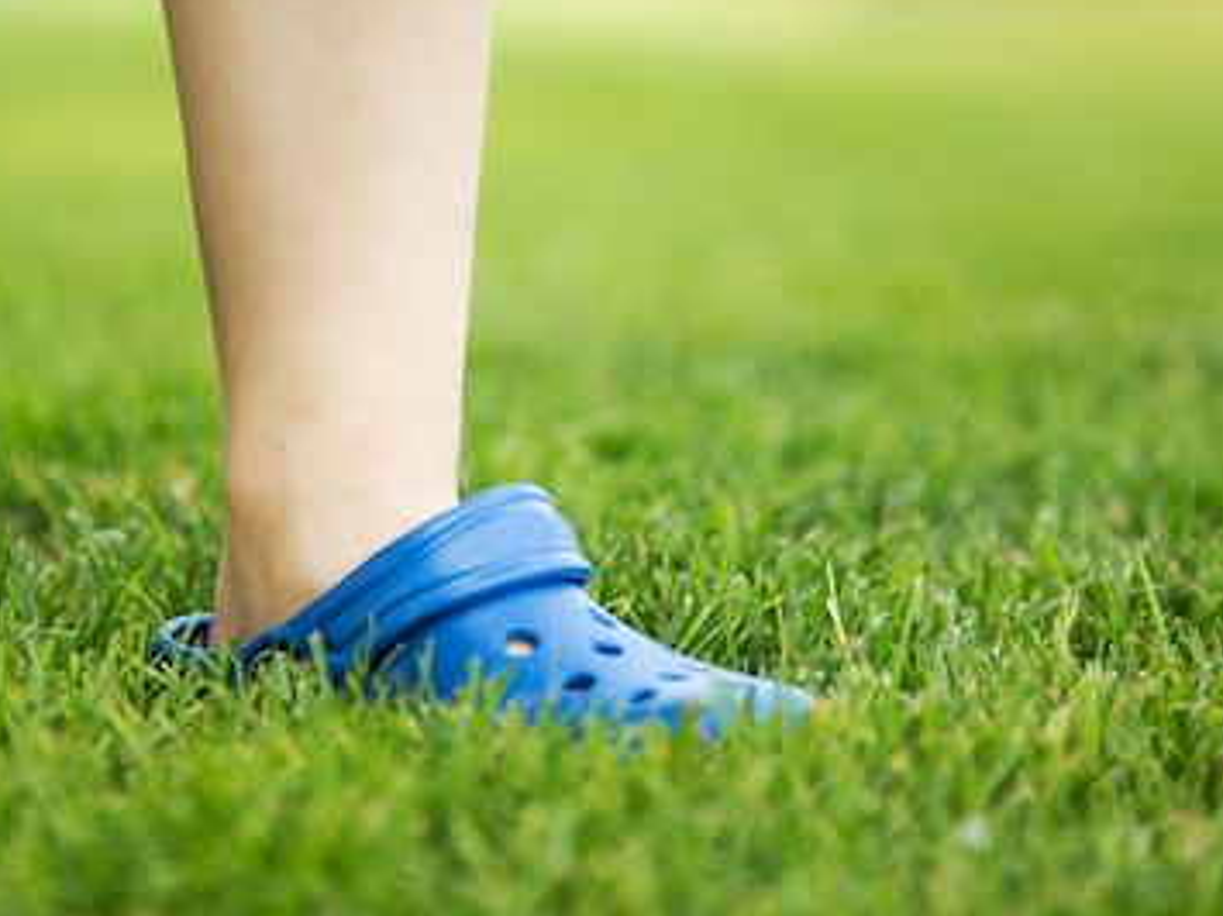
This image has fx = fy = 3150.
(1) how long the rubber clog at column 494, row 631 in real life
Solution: 16.5 centimetres
